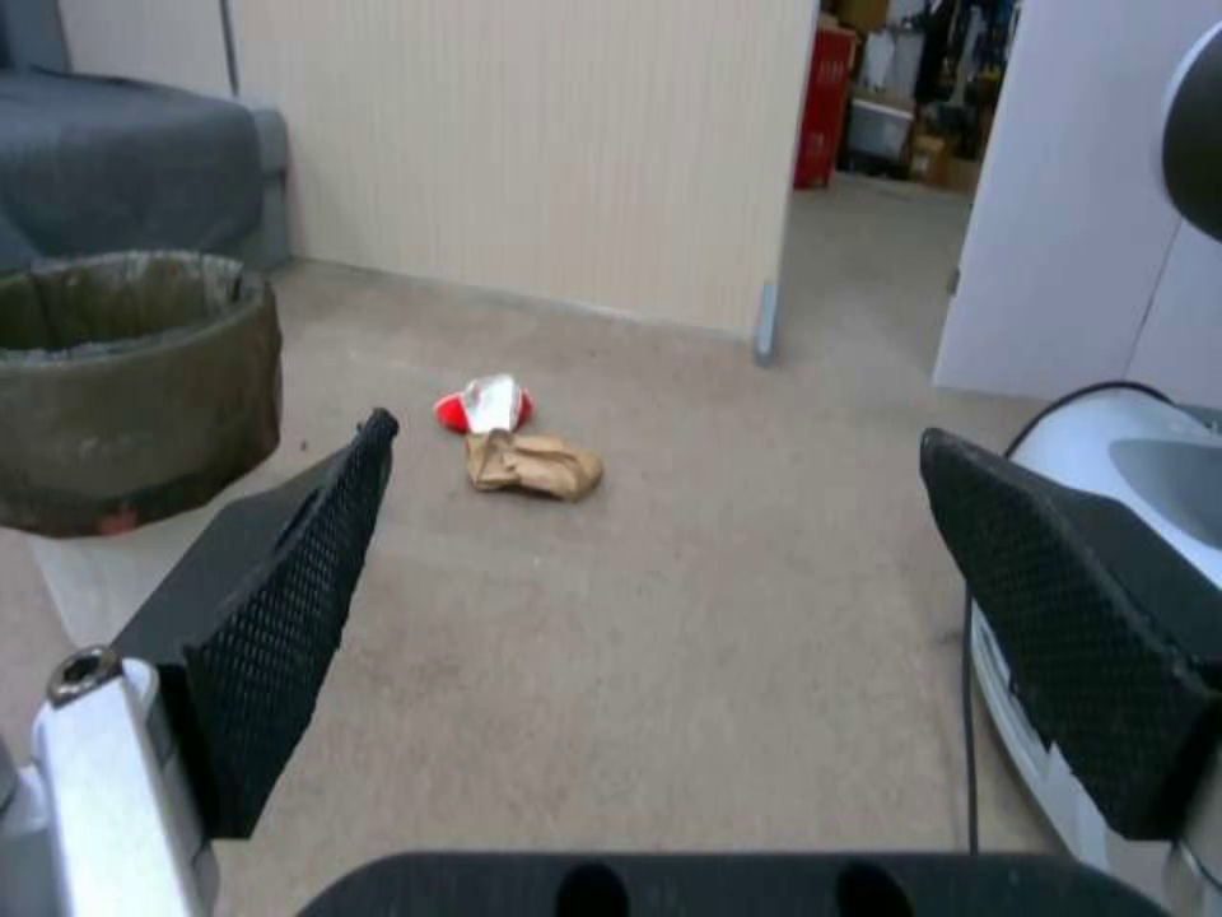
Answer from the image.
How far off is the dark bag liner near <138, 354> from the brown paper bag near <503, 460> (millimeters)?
460
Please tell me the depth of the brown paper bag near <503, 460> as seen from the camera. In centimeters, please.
89.9
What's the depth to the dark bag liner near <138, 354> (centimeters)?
50.7
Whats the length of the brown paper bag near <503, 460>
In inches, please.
7.9
